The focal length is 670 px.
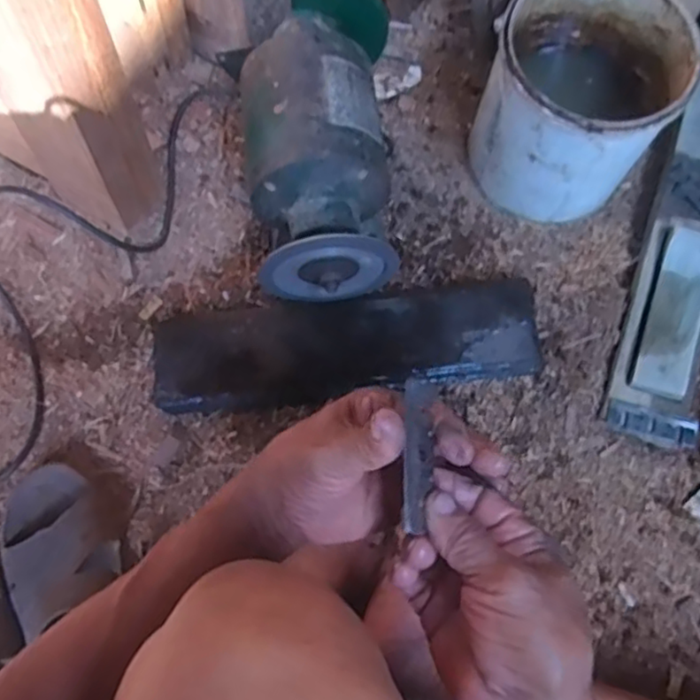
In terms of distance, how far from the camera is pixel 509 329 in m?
0.657

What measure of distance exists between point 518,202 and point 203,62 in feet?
1.374

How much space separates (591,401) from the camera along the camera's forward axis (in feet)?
2.161

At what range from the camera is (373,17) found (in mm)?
645

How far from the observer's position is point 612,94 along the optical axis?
0.701m

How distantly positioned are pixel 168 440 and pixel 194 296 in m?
0.154

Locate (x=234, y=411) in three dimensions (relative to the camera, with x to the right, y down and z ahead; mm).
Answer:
(-114, 60, 656)

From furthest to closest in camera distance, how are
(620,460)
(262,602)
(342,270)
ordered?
(620,460) > (342,270) > (262,602)

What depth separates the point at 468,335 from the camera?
2.158ft

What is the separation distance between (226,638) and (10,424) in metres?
0.565

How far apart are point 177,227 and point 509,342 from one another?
381 millimetres

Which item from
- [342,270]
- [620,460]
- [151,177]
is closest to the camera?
[342,270]

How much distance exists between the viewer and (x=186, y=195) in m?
0.754

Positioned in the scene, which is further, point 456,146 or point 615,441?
point 456,146

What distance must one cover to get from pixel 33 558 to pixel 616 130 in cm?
65.3

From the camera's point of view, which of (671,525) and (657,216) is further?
(657,216)

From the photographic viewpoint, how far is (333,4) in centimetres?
62.1

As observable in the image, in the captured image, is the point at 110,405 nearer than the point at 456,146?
Yes

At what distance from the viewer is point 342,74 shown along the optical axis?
583 millimetres

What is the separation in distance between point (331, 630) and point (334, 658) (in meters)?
0.014

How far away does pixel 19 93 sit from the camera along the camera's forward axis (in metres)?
0.595

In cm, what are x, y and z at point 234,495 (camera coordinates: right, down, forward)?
(-7.0, 8.8, 40.3)

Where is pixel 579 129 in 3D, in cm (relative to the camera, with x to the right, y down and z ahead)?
(19.8, -19.1, 57.7)
